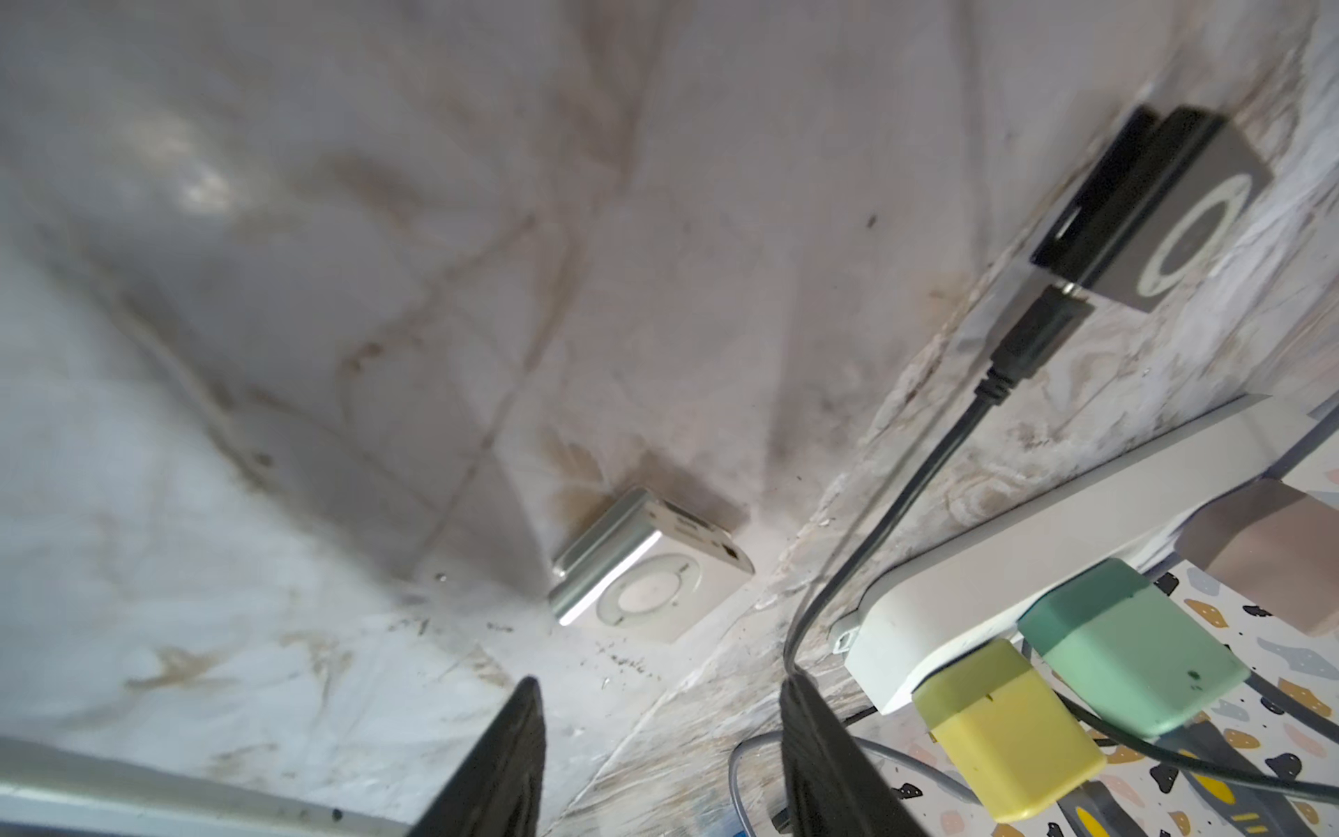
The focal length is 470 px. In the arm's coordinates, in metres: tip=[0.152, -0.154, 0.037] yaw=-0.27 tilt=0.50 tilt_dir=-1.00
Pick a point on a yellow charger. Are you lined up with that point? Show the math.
Yellow charger: at (1025, 754)
Where the gripper would land: (636, 626)
Error right in the picture ≈ 0.129 m
Error up in the picture ≈ -0.097 m
Picture right, in the arm's axes = (cos(yaw), sin(yaw)) = (cos(-0.27), sin(-0.27)) = (0.964, -0.267)
Picture up, in the arm's axes = (-sin(yaw), cos(yaw)) = (0.267, 0.964)
Move = error right × picture right + error up × picture up = 0.129 × (0.964, -0.267) + (-0.097) × (0.267, 0.964) = (0.098, -0.128) m
New position = tip + move = (0.152, -0.154) + (0.098, -0.128) = (0.250, -0.282) m
Length of the move = √(0.098² + (-0.128)²) = 0.161 m
Lined up (within 0.02 m)? 0.161 ≥ 0.02, so no
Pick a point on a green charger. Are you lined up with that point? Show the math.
Green charger: at (1146, 667)
Where the gripper would land: (636, 626)
Error right in the picture ≈ 0.168 m
Error up in the picture ≈ -0.066 m
Picture right, in the arm's axes = (cos(yaw), sin(yaw)) = (cos(-0.27), sin(-0.27)) = (0.964, -0.267)
Picture up, in the arm's axes = (-sin(yaw), cos(yaw)) = (0.267, 0.964)
Move = error right × picture right + error up × picture up = 0.168 × (0.964, -0.267) + (-0.066) × (0.267, 0.964) = (0.144, -0.108) m
New position = tip + move = (0.152, -0.154) + (0.144, -0.108) = (0.296, -0.262) m
Length of the move = √(0.144² + (-0.108)²) = 0.180 m
Lined up (within 0.02 m)? 0.180 ≥ 0.02, so no
